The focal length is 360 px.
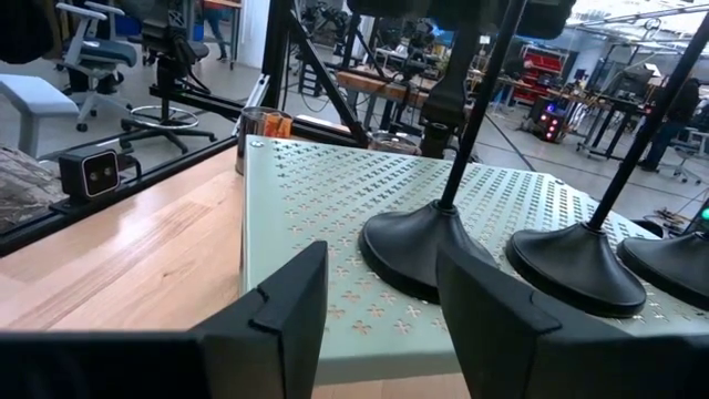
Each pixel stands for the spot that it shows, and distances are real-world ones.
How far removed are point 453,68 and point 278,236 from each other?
60.4 centimetres

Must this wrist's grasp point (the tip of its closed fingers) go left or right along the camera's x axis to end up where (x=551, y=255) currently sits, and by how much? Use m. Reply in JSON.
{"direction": "right", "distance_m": 0.092}

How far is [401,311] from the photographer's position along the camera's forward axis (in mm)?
129

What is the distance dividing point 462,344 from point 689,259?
21.2 centimetres

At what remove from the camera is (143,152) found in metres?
2.379

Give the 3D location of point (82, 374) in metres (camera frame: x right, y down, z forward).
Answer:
(-0.026, 0.017, 0.035)

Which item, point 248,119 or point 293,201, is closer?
point 293,201

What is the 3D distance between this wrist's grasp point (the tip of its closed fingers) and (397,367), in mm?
39

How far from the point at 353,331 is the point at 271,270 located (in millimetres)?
42

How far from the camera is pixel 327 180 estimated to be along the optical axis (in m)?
0.234

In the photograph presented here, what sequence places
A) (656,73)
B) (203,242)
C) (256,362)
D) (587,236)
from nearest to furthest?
(256,362)
(587,236)
(203,242)
(656,73)

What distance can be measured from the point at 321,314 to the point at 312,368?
0.043 feet

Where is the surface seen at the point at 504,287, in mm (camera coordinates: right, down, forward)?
(31, 19, 74)

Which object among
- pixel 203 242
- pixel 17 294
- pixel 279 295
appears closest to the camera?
pixel 279 295

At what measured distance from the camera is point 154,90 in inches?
31.47

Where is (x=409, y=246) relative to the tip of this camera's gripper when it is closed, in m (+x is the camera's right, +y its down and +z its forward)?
(0.015, 0.003, 0.051)

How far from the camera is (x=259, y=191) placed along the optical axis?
0.667ft

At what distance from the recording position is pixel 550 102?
5091 mm

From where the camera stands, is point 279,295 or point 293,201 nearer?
point 279,295

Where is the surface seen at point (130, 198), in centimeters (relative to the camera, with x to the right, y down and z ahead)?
(-25.7, 0.1, 41.3)

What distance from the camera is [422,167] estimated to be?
299mm

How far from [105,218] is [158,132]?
2.507m

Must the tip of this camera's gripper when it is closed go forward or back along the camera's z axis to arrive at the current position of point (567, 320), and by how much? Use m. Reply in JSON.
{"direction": "back", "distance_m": 0.048}

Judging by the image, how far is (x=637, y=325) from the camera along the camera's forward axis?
0.165 meters

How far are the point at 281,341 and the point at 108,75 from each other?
3540mm

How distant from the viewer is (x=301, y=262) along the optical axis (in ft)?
0.296

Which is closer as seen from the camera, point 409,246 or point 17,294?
point 409,246
